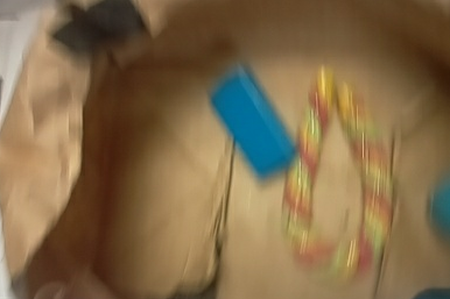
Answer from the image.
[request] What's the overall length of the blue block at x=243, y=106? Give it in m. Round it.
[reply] 0.07 m
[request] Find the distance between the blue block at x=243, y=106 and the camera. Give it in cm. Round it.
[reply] 23 cm
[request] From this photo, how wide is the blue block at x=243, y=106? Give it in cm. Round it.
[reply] 3 cm
